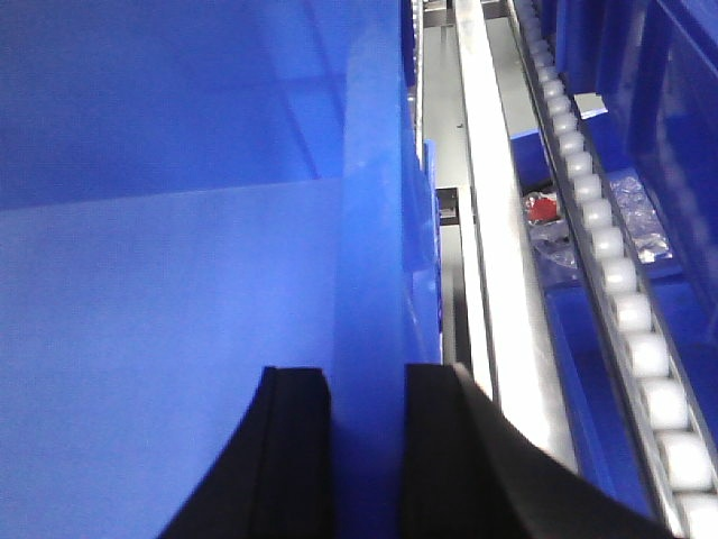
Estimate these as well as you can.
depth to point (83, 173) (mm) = 325
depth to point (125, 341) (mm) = 300
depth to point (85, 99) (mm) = 262
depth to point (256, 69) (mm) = 265
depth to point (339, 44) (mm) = 242
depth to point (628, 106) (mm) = 464
